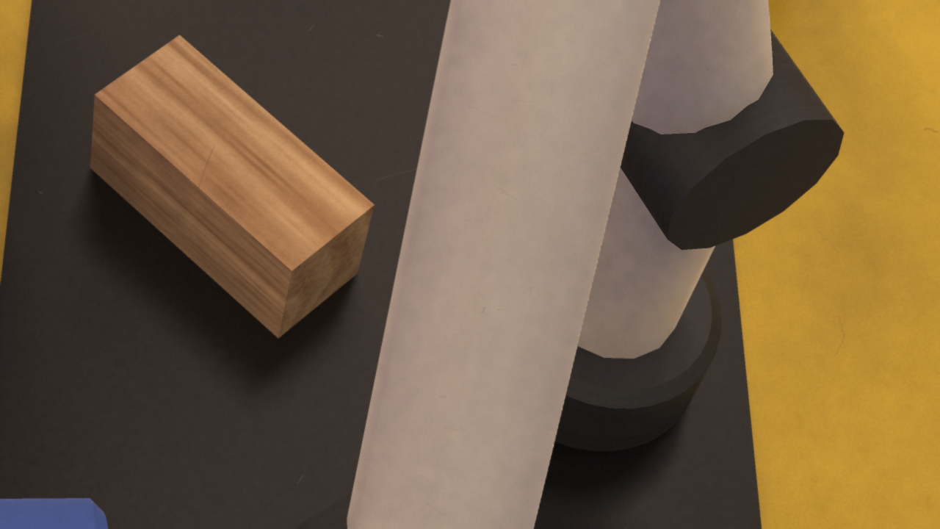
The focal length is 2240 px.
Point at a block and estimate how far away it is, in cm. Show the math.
Location: (228, 184)
Endpoints: (114, 80), (341, 285)
Apparent size = sqrt((341 - 114)^2 + (285 - 80)^2) = 306 px
Real size ≈ 9.4 cm
Depth = focal length * real size / apparent size = 2240 * 9.4 / 306 = 68.8 cm
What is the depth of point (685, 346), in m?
0.67
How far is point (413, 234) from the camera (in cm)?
45.7
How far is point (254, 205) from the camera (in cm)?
66.5
